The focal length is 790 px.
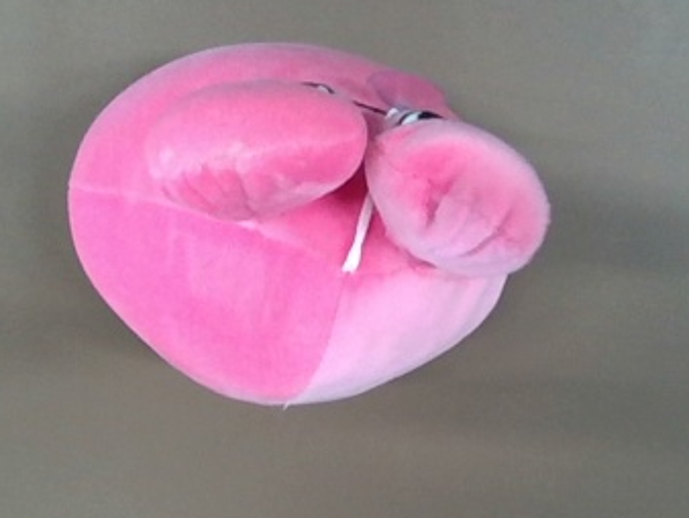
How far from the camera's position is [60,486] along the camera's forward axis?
0.439 m

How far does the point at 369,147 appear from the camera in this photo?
0.759ft

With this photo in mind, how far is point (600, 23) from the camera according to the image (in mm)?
391

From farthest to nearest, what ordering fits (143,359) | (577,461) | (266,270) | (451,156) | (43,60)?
(577,461), (143,359), (43,60), (266,270), (451,156)

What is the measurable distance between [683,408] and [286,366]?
11.03 inches

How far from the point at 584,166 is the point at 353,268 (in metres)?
0.201

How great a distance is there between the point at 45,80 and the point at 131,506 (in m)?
0.238

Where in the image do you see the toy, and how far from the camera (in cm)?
(280, 237), 25.1 cm

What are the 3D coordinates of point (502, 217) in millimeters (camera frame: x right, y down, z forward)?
(43, -11, 218)

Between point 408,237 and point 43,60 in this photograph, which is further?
point 43,60

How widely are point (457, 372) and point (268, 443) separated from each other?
4.47 inches

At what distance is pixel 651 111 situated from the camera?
403 mm

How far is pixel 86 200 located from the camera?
0.305m

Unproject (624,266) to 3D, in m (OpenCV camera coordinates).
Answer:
(0.149, 0.004, 0.424)

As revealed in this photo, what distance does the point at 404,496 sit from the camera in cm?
45.3

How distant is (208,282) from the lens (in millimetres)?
266

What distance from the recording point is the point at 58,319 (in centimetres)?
41.4

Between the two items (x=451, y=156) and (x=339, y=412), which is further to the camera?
(x=339, y=412)
